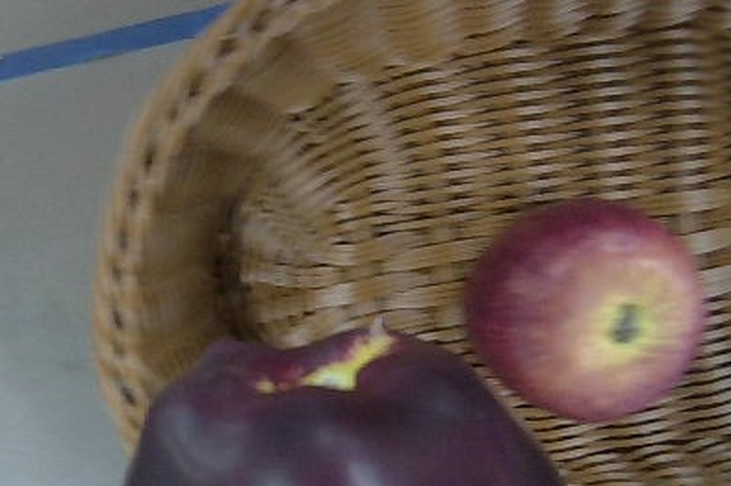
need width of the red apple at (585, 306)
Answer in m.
0.076 m
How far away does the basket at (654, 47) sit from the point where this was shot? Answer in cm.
33.0 cm
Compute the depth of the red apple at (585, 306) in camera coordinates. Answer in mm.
278 mm
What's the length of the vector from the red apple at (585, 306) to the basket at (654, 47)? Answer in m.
0.121 m
